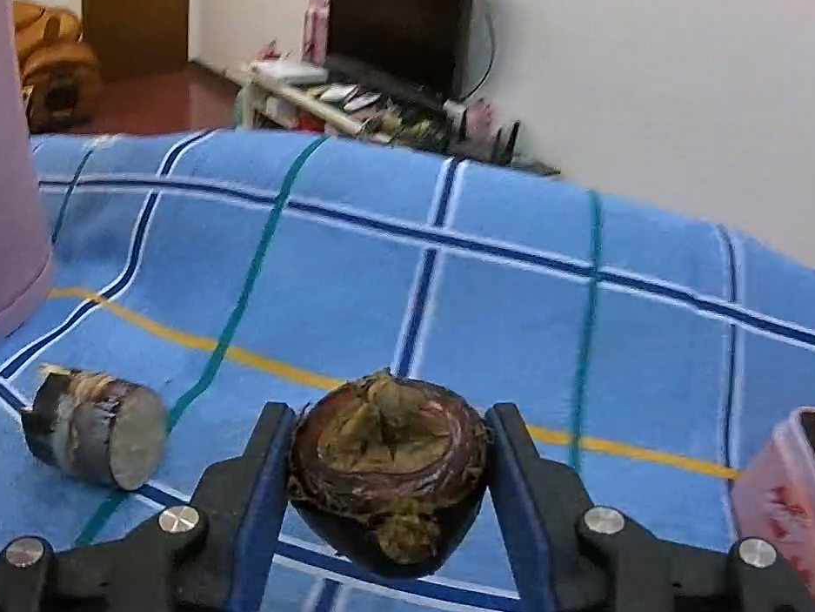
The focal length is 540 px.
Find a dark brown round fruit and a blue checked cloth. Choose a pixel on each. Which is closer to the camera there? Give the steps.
Dark brown round fruit: at (387, 477), depth ≈ 9.5 cm
Blue checked cloth: at (554, 306), depth ≈ 23.5 cm
Comparison: 9.5 < 23.5
Closer to the camera: dark brown round fruit
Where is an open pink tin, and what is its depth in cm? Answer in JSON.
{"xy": [782, 488], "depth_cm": 14.9}
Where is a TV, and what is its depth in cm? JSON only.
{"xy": [398, 24], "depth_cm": 168.4}
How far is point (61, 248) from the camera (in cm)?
28.0
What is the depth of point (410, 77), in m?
1.708
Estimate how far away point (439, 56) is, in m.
1.581
